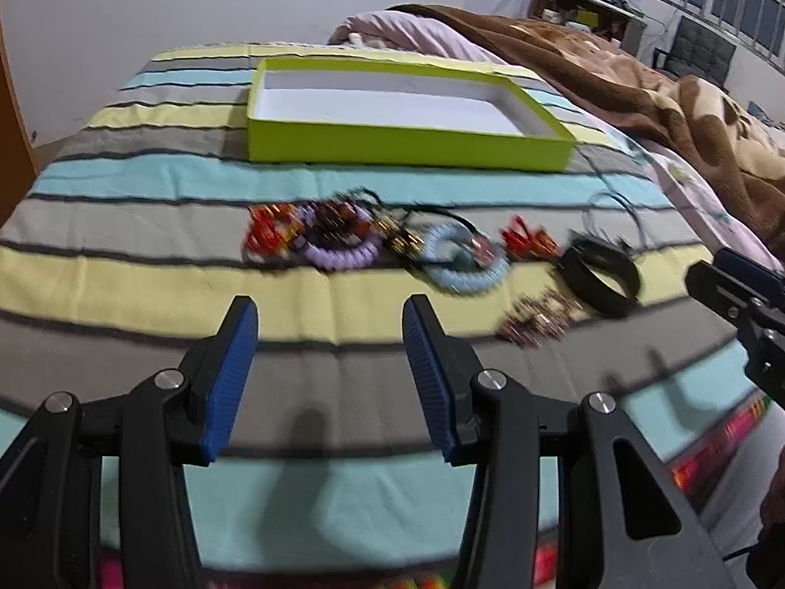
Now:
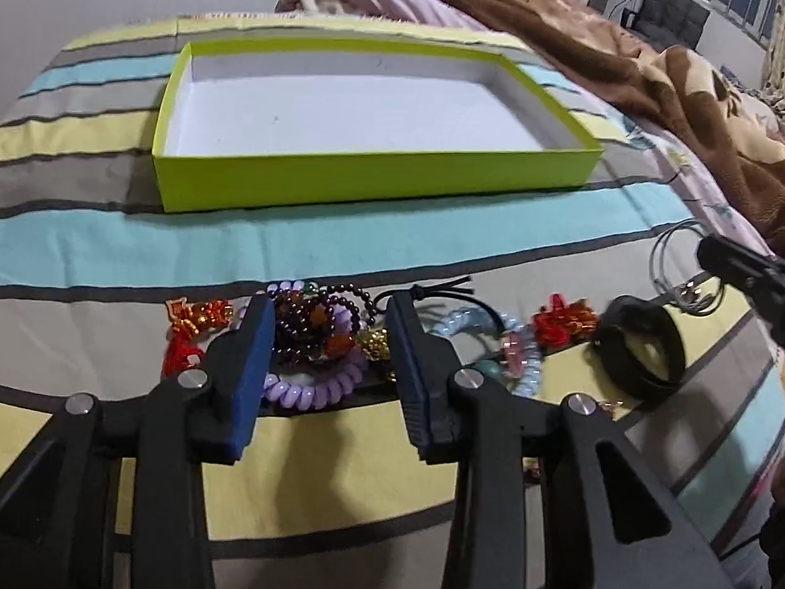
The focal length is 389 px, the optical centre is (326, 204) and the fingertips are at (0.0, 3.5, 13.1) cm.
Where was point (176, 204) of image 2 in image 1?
[258, 156]
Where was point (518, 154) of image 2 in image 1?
[504, 137]
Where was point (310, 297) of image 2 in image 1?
[341, 200]
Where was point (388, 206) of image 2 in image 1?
[409, 169]
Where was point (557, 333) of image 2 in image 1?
[523, 249]
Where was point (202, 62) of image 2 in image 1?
[273, 75]
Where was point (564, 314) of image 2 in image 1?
[528, 236]
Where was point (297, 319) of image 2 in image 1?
[334, 214]
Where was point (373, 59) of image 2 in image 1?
[405, 81]
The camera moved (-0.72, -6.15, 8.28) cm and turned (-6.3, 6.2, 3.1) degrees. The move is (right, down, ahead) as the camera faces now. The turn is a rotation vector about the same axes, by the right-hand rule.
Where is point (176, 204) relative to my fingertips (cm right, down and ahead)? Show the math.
Same point in image 1: (258, 156)
Lens distortion: small
Without the rotation = (258, 156) rotated by (6.3, -6.2, -3.1) degrees = (208, 115)
Parallax in y = 115 − 204 = -89 px
Pixels from centre = 115 − 204 = -89 px
Depth = (focal length × move down − pixels from centre × move ahead) ÷ parallax = (389 × (-6.15) − (-89) × 8.28) ÷ (-89) = (-2392.35 − (-736.92)) ÷ (-89) = -1655.43 ÷ (-89) = 18.6 cm
Right of the camera ≈ -7.5 cm
Down from the camera ≈ 0.0 cm
Offset = (right, down, depth) − fingertips = (-7.5, 0.0, 18.6) − (0.0, 3.5, 13.1) = (-7.5, -3.5, 5.5) cm
Would closing now pinch that exact spot? no
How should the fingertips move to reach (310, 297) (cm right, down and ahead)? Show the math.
Same point in image 1: (341, 200)
Lens distortion: small
Without the rotation = (341, 200) rotated by (6.3, -6.2, -3.1) degrees = (297, 157)
Parallax in y = 157 − 297 = -140 px
Pixels from centre = 157 − 204 = -47 px
Depth = (focal length × move down − pixels from centre × move ahead) ÷ parallax = (389 × (-6.15) − (-47) × 8.28) ÷ (-140) = (-2392.35 − (-389.16)) ÷ (-140) = -2003.19 ÷ (-140) = 14.3 cm
Right of the camera = (x − centre x) × depth ÷ focal length = (310 − 326) × 14.3 ÷ 389 = -0.6 cm
Down from the camera = (y − centre y) × depth ÷ focal length = (297 − 204) × 14.3 ÷ 389 = 3.4 cm
Offset = (right, down, depth) − fingertips = (-0.6, 3.4, 14.3) − (0.0, 3.5, 13.1) = (-0.6, -0.1, 1.2) cm
Would closing now pinch that exact spot? maybe
